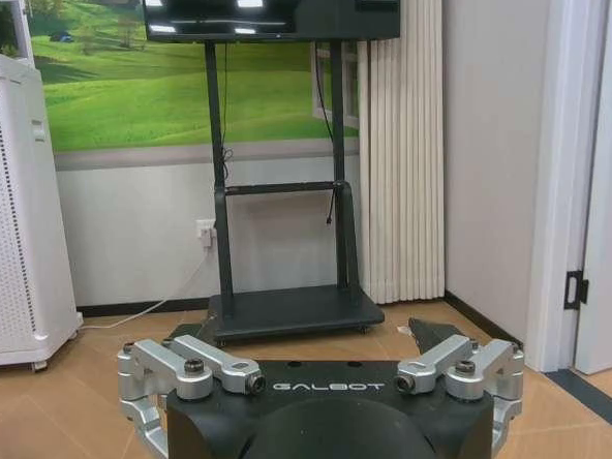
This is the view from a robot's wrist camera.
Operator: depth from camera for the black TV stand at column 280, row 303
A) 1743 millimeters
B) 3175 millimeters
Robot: A
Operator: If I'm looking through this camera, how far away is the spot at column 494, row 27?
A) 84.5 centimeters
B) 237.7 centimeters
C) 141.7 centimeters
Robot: C
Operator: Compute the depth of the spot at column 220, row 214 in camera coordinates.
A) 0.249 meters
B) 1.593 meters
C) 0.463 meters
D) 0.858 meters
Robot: B
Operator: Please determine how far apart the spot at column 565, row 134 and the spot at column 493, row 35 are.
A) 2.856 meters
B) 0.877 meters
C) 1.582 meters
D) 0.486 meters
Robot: D
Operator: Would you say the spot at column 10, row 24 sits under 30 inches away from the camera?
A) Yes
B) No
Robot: B
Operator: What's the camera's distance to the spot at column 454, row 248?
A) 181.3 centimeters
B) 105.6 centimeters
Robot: A
